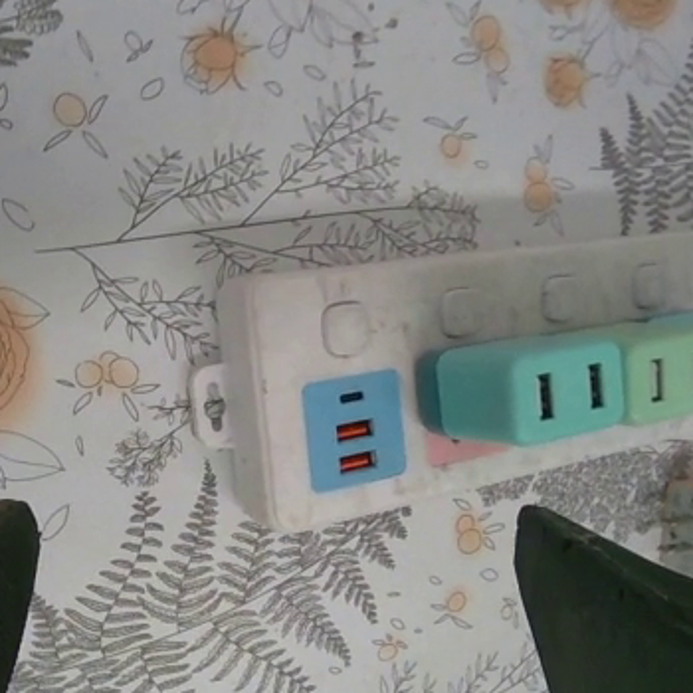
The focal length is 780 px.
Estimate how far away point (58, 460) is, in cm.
23.4
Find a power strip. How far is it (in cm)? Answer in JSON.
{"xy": [297, 329], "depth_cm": 22.6}
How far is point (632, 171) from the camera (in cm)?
30.9
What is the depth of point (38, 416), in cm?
23.0
